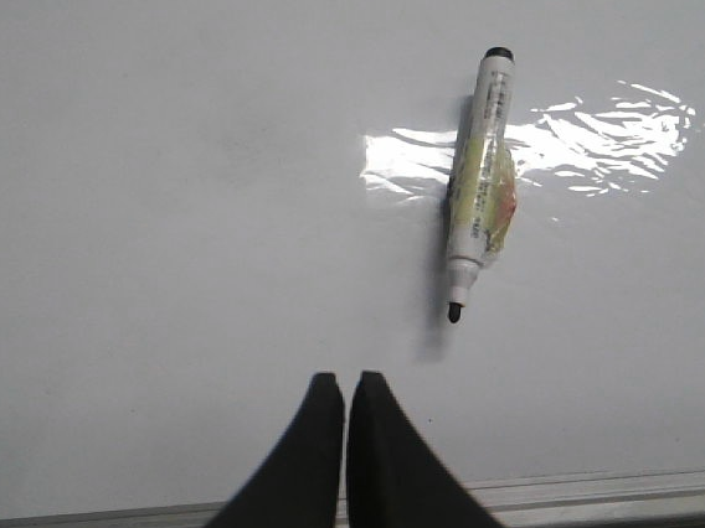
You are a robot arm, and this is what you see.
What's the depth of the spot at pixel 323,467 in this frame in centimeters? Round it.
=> 8 centimeters
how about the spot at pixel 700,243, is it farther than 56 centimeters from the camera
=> no
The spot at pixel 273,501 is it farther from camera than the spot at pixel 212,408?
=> no
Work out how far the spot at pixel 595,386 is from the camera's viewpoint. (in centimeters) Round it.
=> 26 centimeters
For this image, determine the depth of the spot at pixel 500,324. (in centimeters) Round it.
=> 26 centimeters
